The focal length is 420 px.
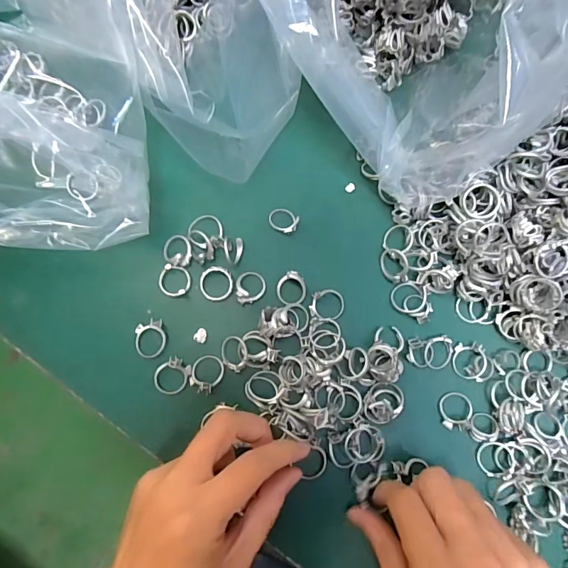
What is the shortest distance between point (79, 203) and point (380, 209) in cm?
19.6

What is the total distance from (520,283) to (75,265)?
28.5 centimetres

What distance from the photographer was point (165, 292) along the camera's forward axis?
27.4 cm

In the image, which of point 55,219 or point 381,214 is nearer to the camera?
point 55,219

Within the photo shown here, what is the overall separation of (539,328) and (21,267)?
33.2 centimetres

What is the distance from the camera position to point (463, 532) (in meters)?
0.202

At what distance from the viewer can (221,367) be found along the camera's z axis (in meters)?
0.265

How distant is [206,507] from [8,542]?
0.997m

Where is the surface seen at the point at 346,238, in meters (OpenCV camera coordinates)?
(0.044, -0.032, 0.292)

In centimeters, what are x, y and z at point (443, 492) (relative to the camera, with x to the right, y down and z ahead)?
(8.4, 11.0, 22.0)

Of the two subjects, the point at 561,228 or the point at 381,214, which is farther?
the point at 381,214

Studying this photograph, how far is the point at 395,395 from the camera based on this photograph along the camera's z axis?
26.5 cm

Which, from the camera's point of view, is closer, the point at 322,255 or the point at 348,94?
the point at 348,94

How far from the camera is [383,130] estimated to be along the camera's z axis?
0.840 feet

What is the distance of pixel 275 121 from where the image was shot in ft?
0.912

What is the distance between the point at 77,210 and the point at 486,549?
281mm

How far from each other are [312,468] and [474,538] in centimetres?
9.6

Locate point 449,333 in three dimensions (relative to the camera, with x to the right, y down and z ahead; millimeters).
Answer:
(111, 33, 279)

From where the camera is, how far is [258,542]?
208 mm

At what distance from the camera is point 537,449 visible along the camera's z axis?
26.0 cm

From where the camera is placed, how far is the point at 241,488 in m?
0.197
